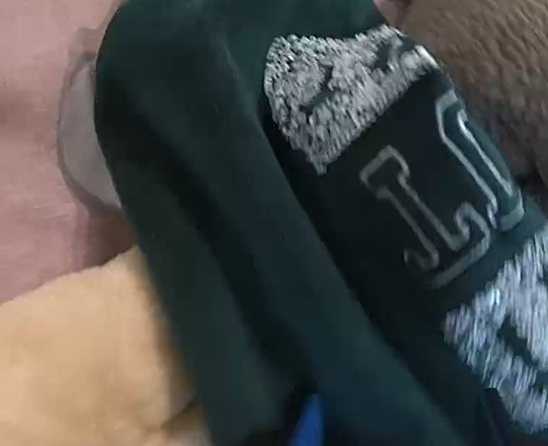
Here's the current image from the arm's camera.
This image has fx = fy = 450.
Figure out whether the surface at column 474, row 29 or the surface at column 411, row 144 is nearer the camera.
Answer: the surface at column 411, row 144
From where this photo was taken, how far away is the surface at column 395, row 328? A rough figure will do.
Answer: approximately 11 cm
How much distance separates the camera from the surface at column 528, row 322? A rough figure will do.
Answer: approximately 11 cm
